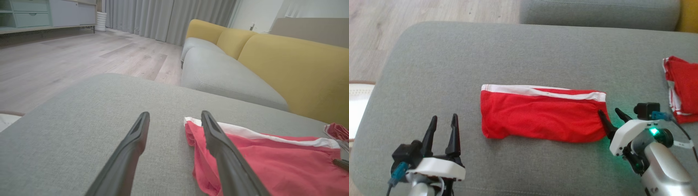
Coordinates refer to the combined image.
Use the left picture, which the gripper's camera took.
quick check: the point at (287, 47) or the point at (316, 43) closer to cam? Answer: the point at (316, 43)
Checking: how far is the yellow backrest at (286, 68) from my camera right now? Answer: approximately 84.1 cm
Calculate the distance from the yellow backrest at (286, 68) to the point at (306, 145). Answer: approximately 81.7 cm
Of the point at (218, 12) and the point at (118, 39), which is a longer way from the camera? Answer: the point at (218, 12)
